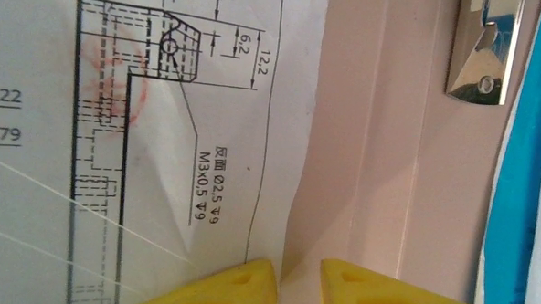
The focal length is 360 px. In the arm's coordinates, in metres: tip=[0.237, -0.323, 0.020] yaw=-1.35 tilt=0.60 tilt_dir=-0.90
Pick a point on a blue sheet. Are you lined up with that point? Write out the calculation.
Blue sheet: pixel (525, 163)
Going straight down, the gripper lands at: (289, 273)
Error right in the picture ≈ 0.103 m
Error up in the picture ≈ 0.017 m
Picture right, in the arm's axes = (cos(yaw), sin(yaw)) = (cos(-1.35), sin(-1.35)) = (0.219, -0.976)
Picture up, in the arm's axes = (-sin(yaw), cos(yaw)) = (0.976, 0.219)
Move = error right × picture right + error up × picture up = 0.103 × (0.219, -0.976) + 0.017 × (0.976, 0.219) = (0.039, -0.097) m
Target = tip + move = (0.237, -0.323) + (0.039, -0.097) = (0.276, -0.420) m
Distance to move = √(0.039² + (-0.097)²) = 0.105 m
Lined up (within 0.02 m)? 0.105 ≥ 0.02, so no
